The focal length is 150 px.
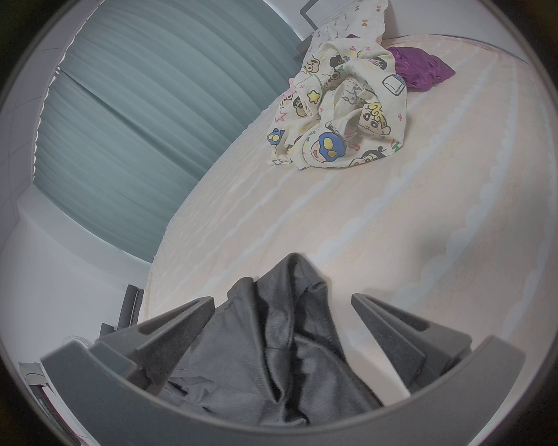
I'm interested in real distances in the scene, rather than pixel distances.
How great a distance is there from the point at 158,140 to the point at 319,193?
5.223 feet

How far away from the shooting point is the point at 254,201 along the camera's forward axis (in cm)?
28.1

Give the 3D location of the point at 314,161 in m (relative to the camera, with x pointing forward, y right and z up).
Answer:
(0.193, 0.048, 0.084)

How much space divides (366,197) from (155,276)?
0.987 m

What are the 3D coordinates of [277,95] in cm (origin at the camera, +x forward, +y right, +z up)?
(109.5, -0.5, 114.5)

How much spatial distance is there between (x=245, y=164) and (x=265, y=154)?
0.313ft

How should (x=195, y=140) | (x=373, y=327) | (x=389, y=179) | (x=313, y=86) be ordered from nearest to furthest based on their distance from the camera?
1. (x=373, y=327)
2. (x=389, y=179)
3. (x=313, y=86)
4. (x=195, y=140)

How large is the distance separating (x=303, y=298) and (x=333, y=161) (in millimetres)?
157

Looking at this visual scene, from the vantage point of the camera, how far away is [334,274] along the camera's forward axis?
0.406 feet

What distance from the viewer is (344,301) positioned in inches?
4.20

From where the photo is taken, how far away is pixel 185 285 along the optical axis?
1.046ft

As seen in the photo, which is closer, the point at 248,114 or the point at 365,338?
the point at 365,338

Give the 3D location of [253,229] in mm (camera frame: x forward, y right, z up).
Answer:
(238, -40, -10)

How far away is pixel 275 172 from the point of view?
0.933ft

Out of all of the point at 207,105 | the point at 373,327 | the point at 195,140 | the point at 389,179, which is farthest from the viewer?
the point at 195,140

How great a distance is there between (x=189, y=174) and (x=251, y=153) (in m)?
1.199

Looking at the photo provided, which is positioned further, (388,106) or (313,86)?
(313,86)

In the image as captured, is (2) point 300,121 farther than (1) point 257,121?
No

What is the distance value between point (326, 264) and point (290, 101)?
29.2 centimetres

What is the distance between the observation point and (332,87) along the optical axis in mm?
174

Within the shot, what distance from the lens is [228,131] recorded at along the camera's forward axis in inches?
46.88

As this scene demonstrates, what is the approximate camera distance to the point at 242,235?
25.0cm

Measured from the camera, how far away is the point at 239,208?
0.310 metres
